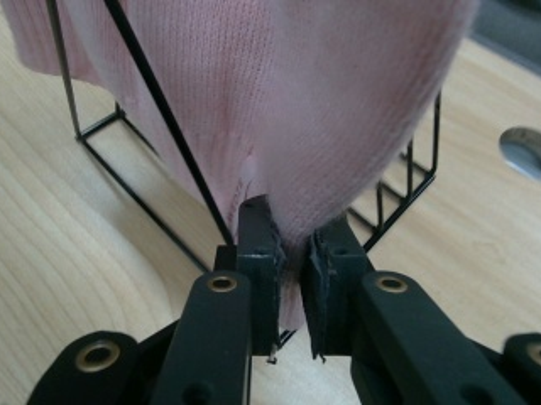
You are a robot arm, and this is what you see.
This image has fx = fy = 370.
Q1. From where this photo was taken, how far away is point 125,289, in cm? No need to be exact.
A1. Estimated at 20 cm.

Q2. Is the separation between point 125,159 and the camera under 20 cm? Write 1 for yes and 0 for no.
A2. 0

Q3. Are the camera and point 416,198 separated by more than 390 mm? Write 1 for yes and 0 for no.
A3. 0

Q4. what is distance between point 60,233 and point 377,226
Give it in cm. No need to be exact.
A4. Somewhere around 20 cm.

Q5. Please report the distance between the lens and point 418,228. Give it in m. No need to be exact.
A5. It's about 0.24 m away.

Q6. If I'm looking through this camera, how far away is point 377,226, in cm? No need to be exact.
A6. 24 cm from the camera.

